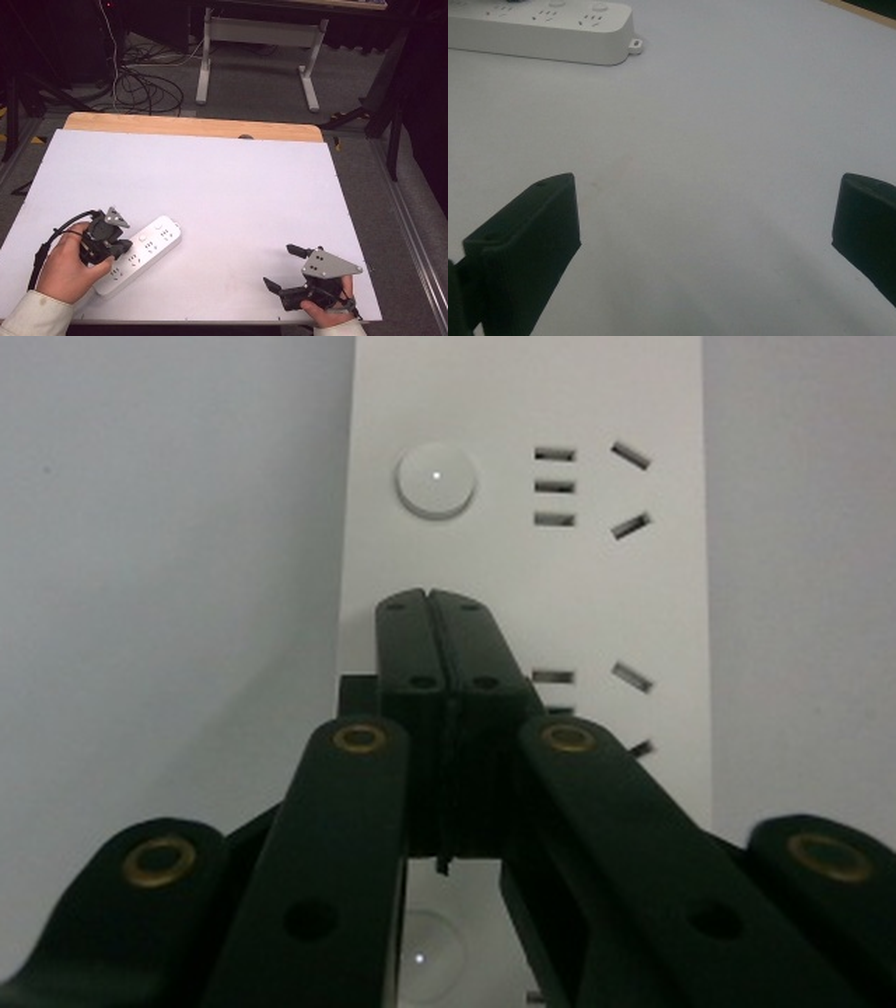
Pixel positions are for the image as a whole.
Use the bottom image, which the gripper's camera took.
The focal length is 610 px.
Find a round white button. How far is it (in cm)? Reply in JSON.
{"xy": [435, 480], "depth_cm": 11.4}
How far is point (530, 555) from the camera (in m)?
0.113
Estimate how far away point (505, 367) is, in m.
0.118
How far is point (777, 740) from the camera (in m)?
0.138
